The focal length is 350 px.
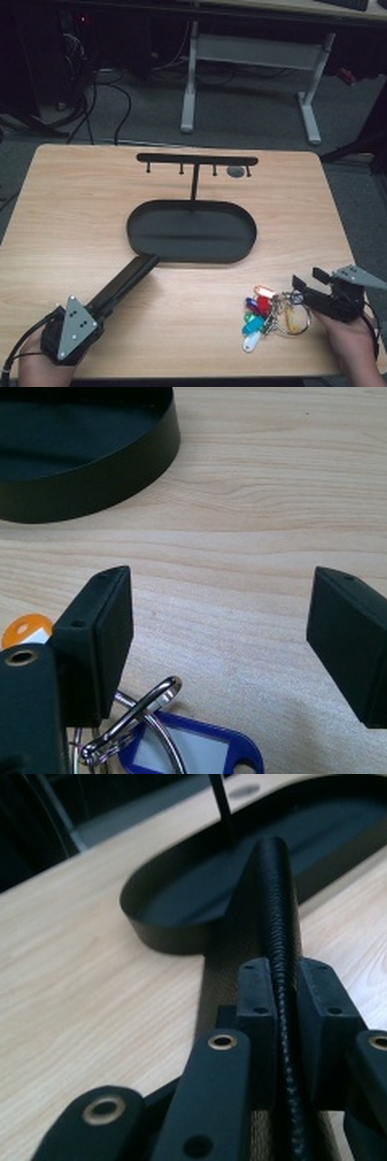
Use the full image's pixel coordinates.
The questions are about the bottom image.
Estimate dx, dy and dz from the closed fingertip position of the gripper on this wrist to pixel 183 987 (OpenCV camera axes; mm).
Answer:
(-34, 8, 142)

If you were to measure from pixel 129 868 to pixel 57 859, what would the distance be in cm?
132.8

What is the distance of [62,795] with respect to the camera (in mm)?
1488

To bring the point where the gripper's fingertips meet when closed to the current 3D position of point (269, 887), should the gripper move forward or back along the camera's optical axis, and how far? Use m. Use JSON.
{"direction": "forward", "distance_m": 0.066}

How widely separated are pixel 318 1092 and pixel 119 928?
0.286m

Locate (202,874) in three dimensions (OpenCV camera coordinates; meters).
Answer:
(0.010, -0.096, 0.364)

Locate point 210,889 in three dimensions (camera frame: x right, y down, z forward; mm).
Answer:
(17, -76, 339)

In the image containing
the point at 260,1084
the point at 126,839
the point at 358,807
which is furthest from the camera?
the point at 126,839

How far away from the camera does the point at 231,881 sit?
13.24 inches

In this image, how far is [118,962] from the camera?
30.2 centimetres

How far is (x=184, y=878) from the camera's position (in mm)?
370

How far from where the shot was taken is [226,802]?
13.68 inches

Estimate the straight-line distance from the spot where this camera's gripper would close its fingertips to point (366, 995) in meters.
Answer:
0.110

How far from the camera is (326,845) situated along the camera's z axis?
1.071 feet

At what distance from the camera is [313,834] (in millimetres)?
350

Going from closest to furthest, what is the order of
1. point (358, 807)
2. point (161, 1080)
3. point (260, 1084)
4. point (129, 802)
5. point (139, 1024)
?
1. point (260, 1084)
2. point (161, 1080)
3. point (139, 1024)
4. point (358, 807)
5. point (129, 802)

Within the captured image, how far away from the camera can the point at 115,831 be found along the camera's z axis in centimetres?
160.3

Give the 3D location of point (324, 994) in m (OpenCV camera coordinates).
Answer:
(0.032, 0.007, 0.082)

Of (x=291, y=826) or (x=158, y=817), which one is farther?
(x=158, y=817)

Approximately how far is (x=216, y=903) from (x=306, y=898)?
8.3cm

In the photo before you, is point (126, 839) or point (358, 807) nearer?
point (358, 807)

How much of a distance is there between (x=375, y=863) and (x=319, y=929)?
3.71 inches

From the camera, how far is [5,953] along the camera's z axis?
376mm

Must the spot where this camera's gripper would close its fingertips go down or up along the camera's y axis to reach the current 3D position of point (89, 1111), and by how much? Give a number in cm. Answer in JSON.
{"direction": "down", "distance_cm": 1.7}

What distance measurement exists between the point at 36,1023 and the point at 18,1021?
0.019 m

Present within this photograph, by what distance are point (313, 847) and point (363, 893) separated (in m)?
0.100

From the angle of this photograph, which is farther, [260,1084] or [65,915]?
[65,915]
